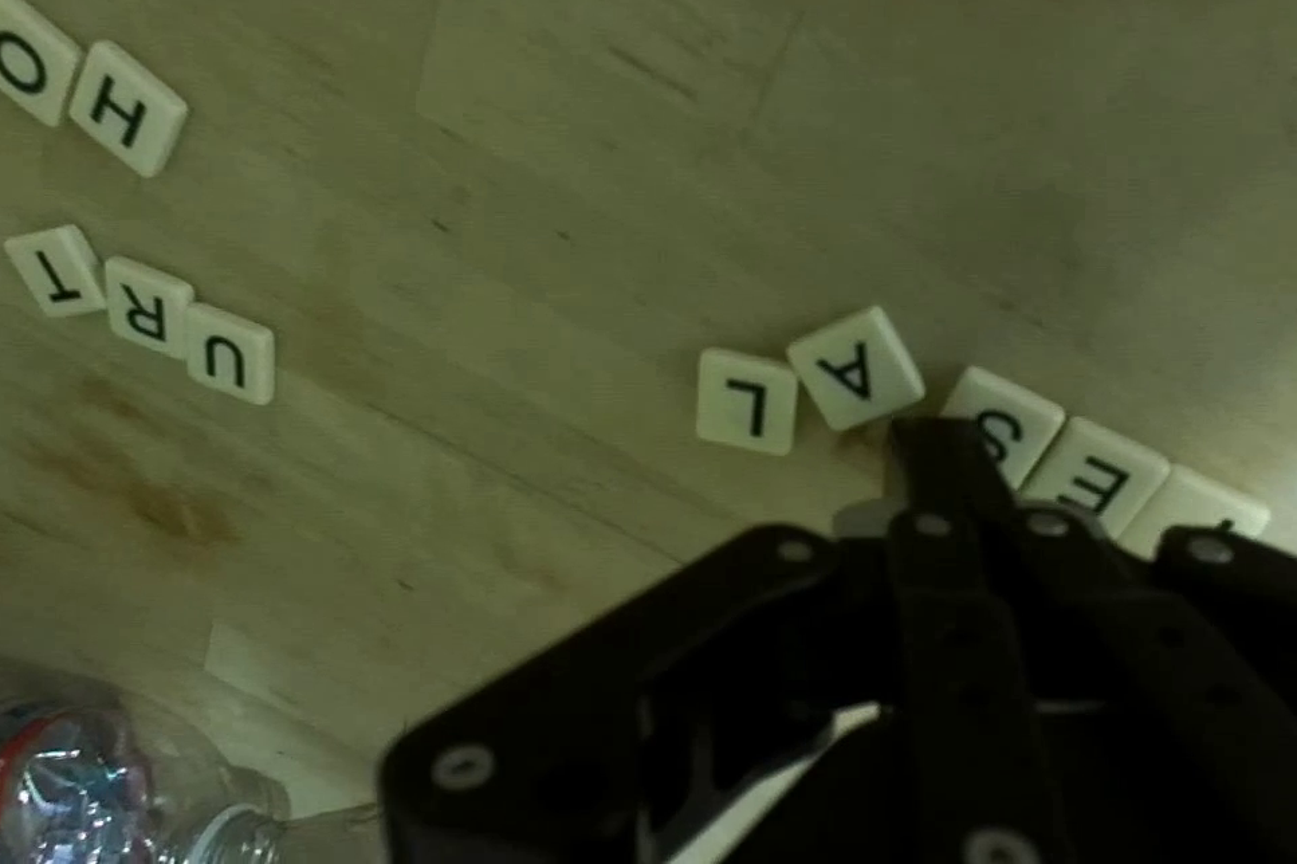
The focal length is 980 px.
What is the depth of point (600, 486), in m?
0.206
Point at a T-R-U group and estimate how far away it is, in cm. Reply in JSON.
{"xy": [148, 303], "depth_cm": 20.7}
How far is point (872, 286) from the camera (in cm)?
16.9
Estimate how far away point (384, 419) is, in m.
0.213
